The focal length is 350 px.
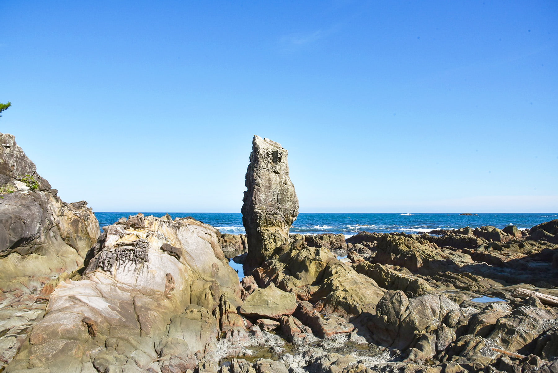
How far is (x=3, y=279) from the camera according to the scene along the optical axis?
11484mm

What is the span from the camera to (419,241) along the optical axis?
78.7 ft

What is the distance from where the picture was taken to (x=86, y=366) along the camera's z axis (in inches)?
255

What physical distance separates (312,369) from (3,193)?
11.8 m

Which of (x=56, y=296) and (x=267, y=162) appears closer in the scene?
(x=56, y=296)

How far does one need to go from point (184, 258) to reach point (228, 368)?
196 inches

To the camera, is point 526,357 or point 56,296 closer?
point 526,357

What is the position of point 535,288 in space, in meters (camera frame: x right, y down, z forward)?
(8.69, 3.46, 12.02)

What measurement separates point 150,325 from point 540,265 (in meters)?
17.5

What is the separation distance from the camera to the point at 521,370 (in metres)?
6.09

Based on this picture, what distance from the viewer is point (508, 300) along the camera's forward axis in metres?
10.7

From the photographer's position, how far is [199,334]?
859 centimetres

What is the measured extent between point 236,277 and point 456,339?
8.17m

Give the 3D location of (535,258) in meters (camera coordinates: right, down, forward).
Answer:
(13.34, 3.73, 18.42)

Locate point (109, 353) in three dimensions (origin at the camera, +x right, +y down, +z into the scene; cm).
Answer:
(-329, 323, 688)

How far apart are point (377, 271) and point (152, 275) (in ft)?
26.3

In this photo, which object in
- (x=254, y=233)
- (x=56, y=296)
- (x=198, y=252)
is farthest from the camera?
(x=254, y=233)

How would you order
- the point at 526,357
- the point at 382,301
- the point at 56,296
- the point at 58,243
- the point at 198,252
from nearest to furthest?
the point at 526,357
the point at 56,296
the point at 382,301
the point at 198,252
the point at 58,243

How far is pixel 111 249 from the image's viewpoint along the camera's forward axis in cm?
984

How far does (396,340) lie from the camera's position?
8.59 meters

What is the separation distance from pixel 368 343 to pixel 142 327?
5.44 m

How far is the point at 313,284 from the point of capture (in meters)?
13.0

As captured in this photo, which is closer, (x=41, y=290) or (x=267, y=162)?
(x=41, y=290)
